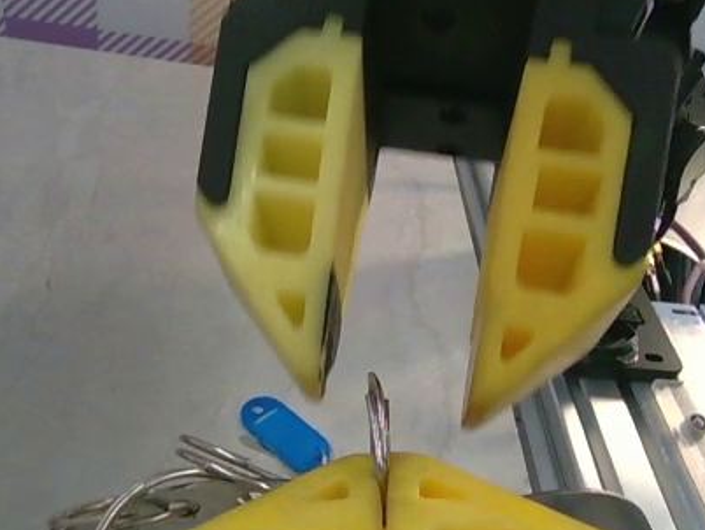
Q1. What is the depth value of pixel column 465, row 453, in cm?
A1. About 32.5 cm.

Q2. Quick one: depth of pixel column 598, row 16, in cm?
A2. About 11.6 cm.

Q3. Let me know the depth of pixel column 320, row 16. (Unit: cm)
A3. About 12.3 cm.

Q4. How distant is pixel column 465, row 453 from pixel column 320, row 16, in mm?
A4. About 249 mm.

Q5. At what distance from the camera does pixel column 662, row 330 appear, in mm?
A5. About 402 mm.

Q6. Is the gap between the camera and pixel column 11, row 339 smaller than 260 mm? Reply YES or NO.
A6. NO.

